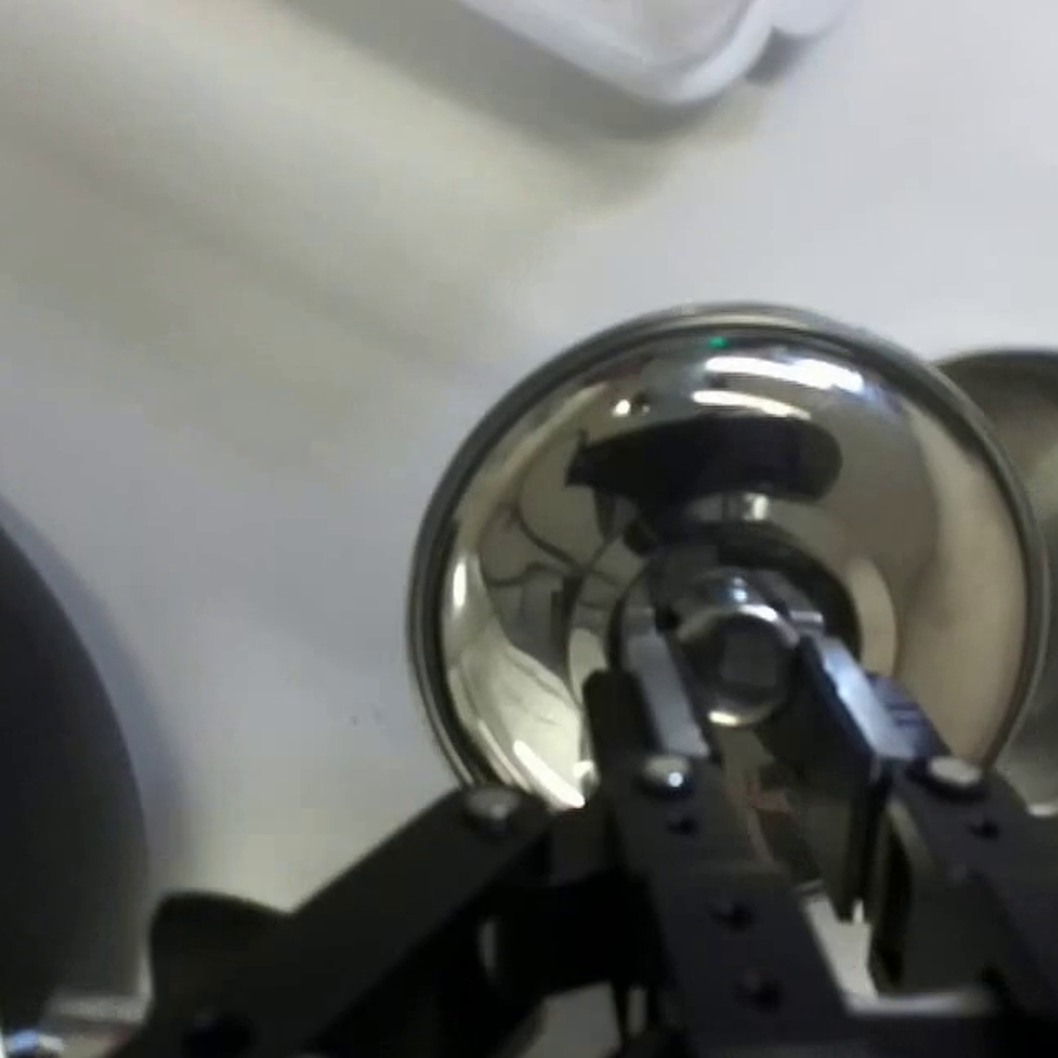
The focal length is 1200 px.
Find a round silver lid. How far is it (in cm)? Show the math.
Pixel: (741, 431)
Opposite edges: (411, 580), (1030, 514)
Span in pixels = √((1030 - 411)² + (580 - 514)²) = 623 px
Real span ≈ 9.5 cm
Distance = focal length × real span / span in pixels = 1200 × 9.5 / 623 = 18.3 cm
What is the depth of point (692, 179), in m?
0.249
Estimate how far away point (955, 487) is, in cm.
18.0
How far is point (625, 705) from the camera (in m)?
0.152
